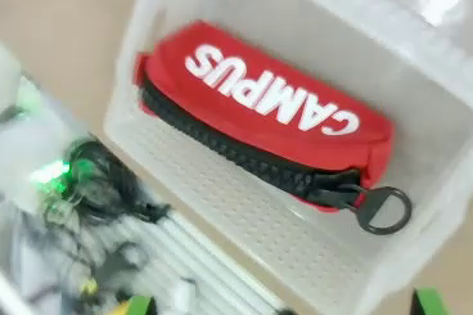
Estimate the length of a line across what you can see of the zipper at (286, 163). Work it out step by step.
Real size ≈ 23.1 cm
Edges: (140, 94), (406, 220)
Size in pixels = √((406 − 140)² + (220 − 94)²) = 294 px
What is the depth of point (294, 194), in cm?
32.4
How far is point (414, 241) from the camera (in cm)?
32.3
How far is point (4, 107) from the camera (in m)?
1.93
